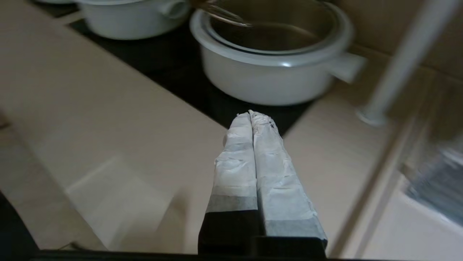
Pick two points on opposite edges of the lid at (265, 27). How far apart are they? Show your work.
Real span ≈ 27.0 cm
Edges: (205, 27), (337, 27)
Span in the image = 337 - 205 = 132 px
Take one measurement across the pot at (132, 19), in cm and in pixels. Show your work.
Real span ≈ 27.6 cm
Edges: (85, 19), (185, 19)
Span in the image = 185 - 85 = 100 px
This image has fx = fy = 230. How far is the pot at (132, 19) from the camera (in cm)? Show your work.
Depth = focal length * real span / span in the image = 230 * 27.6 / 100 = 63.5 cm
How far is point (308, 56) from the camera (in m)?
0.407
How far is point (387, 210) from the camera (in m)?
0.318
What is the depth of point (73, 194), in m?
0.349
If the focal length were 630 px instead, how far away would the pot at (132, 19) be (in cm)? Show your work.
Depth = focal length * real span / span in the image = 630 * 27.6 / 100 = 173.9 cm
